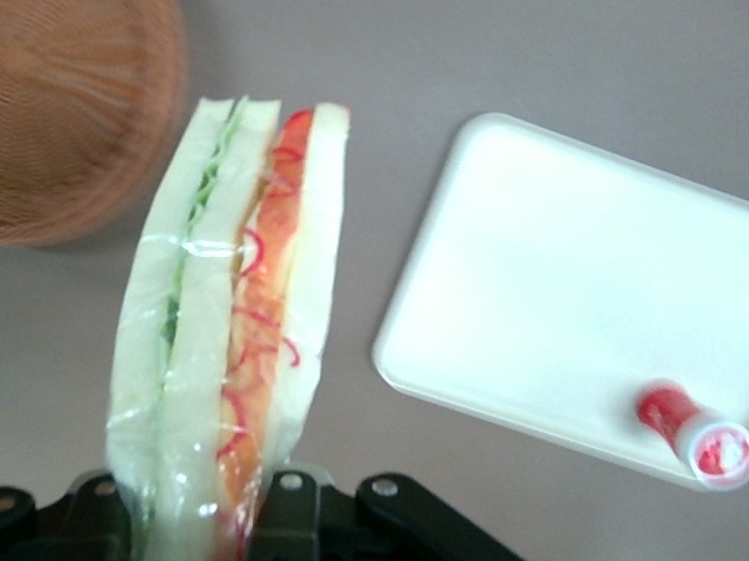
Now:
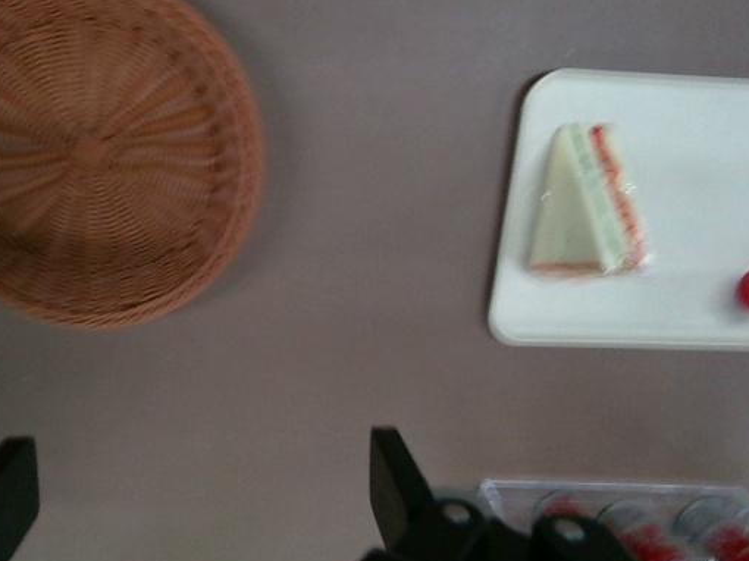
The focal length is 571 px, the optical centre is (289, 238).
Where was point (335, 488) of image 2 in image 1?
hidden
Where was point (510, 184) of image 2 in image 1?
[425, 218]
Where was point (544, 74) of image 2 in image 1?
[485, 115]
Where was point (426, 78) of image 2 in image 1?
[365, 85]
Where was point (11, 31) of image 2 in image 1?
out of view
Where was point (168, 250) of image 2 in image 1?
[60, 181]
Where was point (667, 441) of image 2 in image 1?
[529, 542]
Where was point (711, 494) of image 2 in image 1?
out of view
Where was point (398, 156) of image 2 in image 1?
hidden
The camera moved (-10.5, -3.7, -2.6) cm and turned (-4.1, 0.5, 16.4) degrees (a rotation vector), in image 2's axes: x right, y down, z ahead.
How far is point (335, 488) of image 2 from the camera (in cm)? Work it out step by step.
Same point in image 1: hidden, so can't triangulate
Depth by eye ≈ 62.2 cm
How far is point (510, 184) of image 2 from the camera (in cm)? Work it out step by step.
Same point in image 1: (425, 218)
Lens distortion: small
With the camera's turn undone = (425, 218) rotated by (4.1, -0.5, -16.4) degrees = (404, 140)
Shift in x = 404 − 510 = -106 px
Pixels from centre = 404 − 289 = 115 px
Depth = (focal length × move right − pixels from centre × move ahead) ÷ shift = (571 × (-10.5) − 115 × (-2.6)) ÷ (-106) = (-5995.5 − (-299)) ÷ (-106) = -5696.5 ÷ (-106) = 53.7 cm
